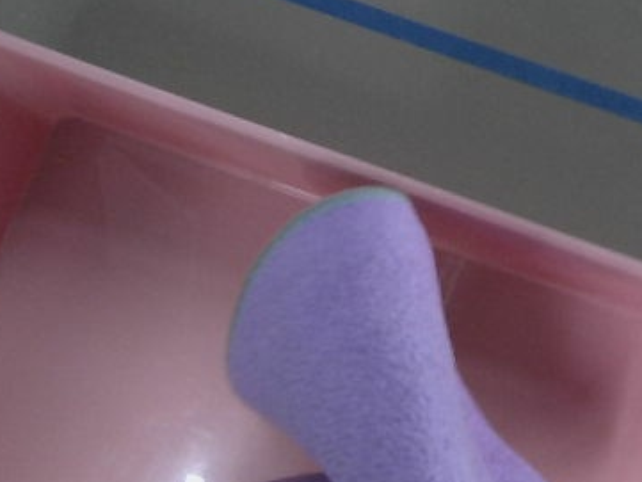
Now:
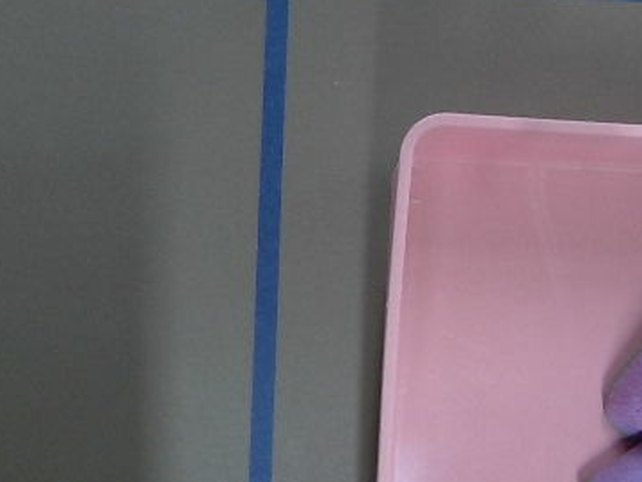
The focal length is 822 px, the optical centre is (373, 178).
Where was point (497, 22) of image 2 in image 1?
[210, 4]
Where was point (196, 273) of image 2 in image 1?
out of view
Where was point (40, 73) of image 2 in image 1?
out of view
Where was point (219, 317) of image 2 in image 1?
out of view
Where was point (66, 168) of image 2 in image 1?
out of view
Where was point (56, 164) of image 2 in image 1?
out of view
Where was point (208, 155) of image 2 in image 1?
out of view
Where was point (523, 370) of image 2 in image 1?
[116, 372]
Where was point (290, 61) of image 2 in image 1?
out of view
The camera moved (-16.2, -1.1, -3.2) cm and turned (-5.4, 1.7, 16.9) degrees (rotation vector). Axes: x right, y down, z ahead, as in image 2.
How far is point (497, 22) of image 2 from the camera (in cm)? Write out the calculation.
In image 1: (210, 4)
Lens distortion: small
Corrected for the turn = (210, 4) rotated by (5.4, -1.7, -16.9) degrees = (124, -18)
Shift in x = 124 − 497 = -373 px
Pixels from centre = 124 − 373 = -249 px
Depth = (focal length × move right − pixels from centre × move ahead) / shift = (822 × (-16.2) − (-249) × (-3.2)) / (-373) = (-13316.4 − 796.8) / (-373) = -14113.2 / (-373) = 37.8 cm
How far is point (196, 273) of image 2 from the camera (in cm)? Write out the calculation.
In image 1: out of view, so can't triangulate
Depth by eye ≈ 36.7 cm
